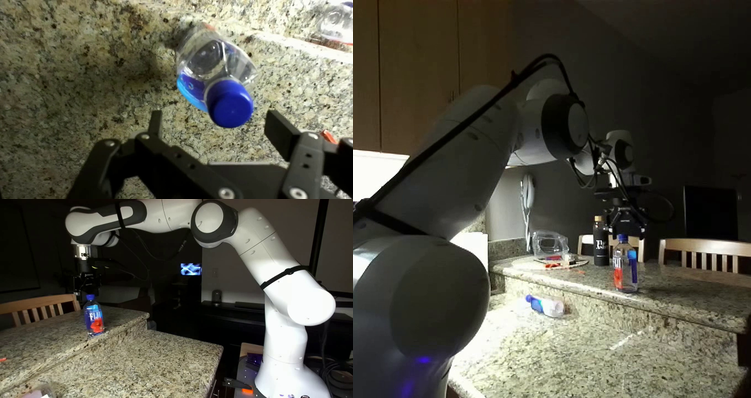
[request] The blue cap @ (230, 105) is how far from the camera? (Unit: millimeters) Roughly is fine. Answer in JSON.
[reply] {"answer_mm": 131}
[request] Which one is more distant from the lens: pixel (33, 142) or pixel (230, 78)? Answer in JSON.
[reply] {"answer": "pixel (33, 142)"}
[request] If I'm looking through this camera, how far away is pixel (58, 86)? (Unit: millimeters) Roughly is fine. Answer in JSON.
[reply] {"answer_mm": 321}
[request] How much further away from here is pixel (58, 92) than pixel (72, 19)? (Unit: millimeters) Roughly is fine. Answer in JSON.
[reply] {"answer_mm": 50}
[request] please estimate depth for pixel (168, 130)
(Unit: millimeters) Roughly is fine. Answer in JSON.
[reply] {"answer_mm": 364}
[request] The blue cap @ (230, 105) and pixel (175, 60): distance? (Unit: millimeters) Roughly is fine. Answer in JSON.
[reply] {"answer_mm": 186}
